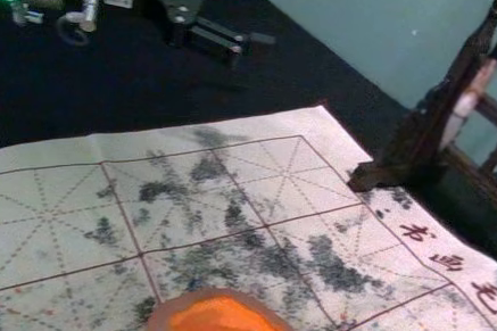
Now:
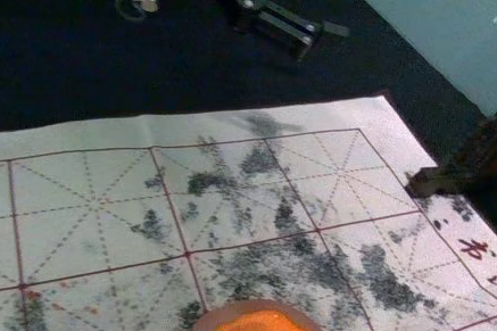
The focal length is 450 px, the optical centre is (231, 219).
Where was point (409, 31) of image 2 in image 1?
[343, 49]
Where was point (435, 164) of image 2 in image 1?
[371, 159]
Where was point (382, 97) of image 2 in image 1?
[321, 106]
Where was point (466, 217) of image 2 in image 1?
[406, 206]
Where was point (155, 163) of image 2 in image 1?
[106, 176]
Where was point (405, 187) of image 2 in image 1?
[347, 183]
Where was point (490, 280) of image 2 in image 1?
[432, 258]
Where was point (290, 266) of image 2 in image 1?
[241, 260]
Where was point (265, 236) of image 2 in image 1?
[216, 234]
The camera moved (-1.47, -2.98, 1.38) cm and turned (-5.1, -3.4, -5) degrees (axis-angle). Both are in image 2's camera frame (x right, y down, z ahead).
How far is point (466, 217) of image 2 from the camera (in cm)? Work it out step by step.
In image 1: (406, 206)
Lens distortion: small
Corrected for the turn = (406, 206) rotated by (5.1, 3.4, 5) degrees = (441, 182)
Disparity in y = 182 - 217 = -35 px
Pixels from centre = 182 - 219 = -37 px
Depth = (focal length * move down - pixels from centre * move ahead) / disparity = (450 * (-2.98) - (-37) * 1.38) / (-35) = (-1341 - (-51.06)) / (-35) = -1289.94 / (-35) = 36.9 cm
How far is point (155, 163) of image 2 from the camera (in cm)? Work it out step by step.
In image 1: (106, 176)
Lens distortion: small
Corrected for the turn = (106, 176) rotated by (5.1, 3.4, 5) degrees = (139, 126)
Disparity in y = 126 - 163 = -37 px
Pixels from centre = 126 - 219 = -93 px
Depth = (focal length * move down - pixels from centre * move ahead) / disparity = (450 * (-2.98) - (-93) * 1.38) / (-37) = (-1341 - (-128.34)) / (-37) = -1212.66 / (-37) = 32.8 cm
